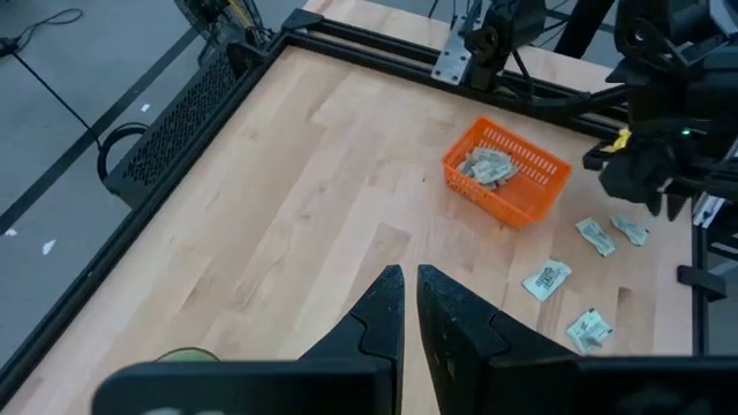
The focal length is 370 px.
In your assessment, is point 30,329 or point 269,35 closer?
point 269,35

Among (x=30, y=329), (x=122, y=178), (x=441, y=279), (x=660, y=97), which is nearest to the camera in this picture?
(x=441, y=279)

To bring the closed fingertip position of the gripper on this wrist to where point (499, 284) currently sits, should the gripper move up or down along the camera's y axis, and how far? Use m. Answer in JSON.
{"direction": "down", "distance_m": 0.078}

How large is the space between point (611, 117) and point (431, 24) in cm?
38.0

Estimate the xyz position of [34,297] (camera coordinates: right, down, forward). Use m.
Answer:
(-1.212, 0.311, 1.323)

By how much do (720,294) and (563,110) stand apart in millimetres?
335

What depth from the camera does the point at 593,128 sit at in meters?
0.617

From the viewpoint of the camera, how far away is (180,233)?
0.519 meters

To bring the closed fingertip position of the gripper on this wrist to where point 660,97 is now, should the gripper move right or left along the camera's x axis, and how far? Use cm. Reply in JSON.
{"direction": "right", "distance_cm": 29.6}

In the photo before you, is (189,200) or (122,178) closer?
(189,200)

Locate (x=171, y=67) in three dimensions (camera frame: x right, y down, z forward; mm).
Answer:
(-1029, -738, 1895)

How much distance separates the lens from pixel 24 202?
1.509 metres

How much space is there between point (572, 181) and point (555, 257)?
140 mm

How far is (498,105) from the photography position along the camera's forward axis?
64.4 centimetres

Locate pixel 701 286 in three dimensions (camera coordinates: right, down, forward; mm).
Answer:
(440, 100, 493)

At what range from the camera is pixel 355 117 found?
0.631 metres

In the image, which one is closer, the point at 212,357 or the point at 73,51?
the point at 212,357

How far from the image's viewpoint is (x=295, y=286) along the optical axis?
488 mm

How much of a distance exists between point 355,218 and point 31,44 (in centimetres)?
244.9

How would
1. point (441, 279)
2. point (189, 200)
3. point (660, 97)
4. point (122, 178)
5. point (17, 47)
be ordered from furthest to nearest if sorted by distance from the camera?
point (17, 47), point (122, 178), point (189, 200), point (660, 97), point (441, 279)

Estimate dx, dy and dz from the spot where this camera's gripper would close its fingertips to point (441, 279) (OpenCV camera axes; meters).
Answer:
(0.007, -0.002, -0.015)

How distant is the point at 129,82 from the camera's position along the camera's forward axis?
1842 mm

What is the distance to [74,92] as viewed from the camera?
180.4 centimetres

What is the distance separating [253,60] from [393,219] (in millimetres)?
390

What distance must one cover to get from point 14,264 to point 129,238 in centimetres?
134.7

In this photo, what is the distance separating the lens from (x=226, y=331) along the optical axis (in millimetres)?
459

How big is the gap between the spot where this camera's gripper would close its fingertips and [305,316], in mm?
389
